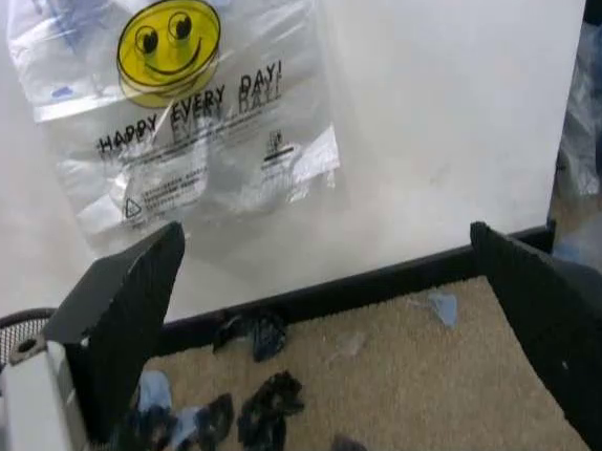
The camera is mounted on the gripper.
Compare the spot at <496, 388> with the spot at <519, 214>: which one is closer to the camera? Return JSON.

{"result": "spot at <496, 388>"}

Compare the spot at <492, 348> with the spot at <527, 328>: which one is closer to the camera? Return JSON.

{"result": "spot at <527, 328>"}

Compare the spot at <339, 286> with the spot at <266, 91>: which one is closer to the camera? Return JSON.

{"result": "spot at <266, 91>"}

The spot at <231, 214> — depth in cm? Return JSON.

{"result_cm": 42.2}

